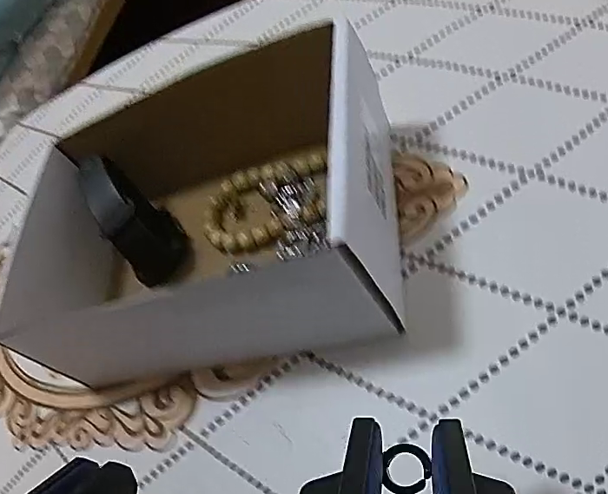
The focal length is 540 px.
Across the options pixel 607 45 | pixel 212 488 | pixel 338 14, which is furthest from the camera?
pixel 338 14

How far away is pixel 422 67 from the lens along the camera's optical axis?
0.284 metres

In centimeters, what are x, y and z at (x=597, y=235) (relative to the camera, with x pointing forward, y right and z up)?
(19.2, 11.6, 0.6)

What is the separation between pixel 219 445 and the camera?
0.716 feet

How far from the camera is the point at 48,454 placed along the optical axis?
26.2 centimetres

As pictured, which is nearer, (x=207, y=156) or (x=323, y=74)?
(x=323, y=74)

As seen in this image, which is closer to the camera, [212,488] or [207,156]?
[212,488]

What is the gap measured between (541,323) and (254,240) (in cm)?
13.6

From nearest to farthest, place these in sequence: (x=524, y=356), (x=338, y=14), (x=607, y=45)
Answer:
(x=524, y=356) → (x=607, y=45) → (x=338, y=14)

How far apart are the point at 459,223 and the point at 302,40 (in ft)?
0.350

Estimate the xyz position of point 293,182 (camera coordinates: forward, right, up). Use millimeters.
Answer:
(266, -6, 32)

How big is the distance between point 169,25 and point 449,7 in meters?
1.372

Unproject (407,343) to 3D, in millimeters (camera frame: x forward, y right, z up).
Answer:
(205, 40, -38)

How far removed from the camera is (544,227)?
0.204m

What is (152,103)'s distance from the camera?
0.258m

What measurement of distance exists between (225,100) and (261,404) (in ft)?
0.472

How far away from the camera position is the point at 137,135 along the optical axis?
0.274 meters

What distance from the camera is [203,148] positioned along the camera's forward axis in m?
0.283

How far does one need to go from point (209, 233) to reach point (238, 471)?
12.0cm

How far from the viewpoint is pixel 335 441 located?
0.647 feet

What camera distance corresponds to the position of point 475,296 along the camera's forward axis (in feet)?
0.666

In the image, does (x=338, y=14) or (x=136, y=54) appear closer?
(x=338, y=14)

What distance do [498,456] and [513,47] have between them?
0.214 meters
